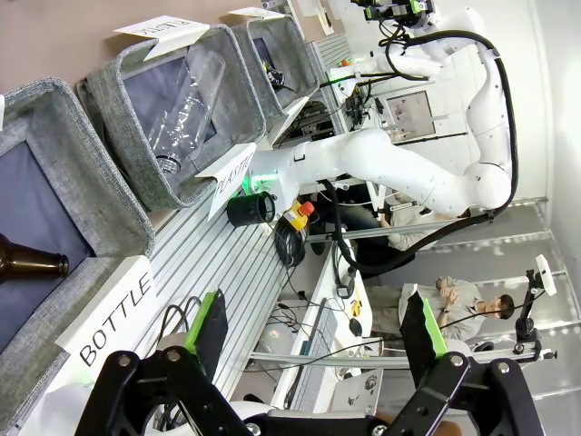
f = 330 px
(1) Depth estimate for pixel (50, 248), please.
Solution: 30.2 cm or so.
